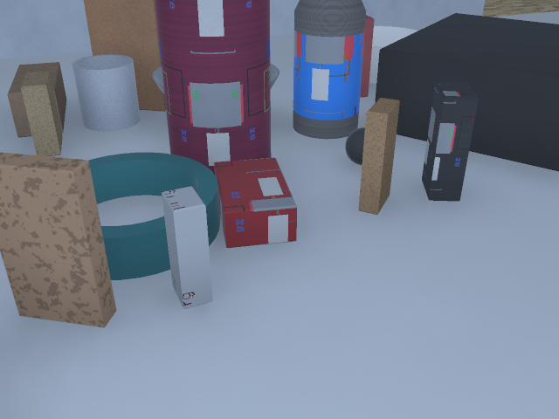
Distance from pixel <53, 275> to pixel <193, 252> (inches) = 2.3
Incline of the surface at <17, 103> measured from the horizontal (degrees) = 90
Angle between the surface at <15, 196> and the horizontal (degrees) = 90
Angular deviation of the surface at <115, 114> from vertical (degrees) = 1
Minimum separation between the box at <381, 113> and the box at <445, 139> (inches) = 0.9
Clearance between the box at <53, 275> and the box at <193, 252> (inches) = 1.1
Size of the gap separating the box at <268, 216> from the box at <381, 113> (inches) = 1.7
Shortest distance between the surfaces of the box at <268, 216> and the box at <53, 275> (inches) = 2.6
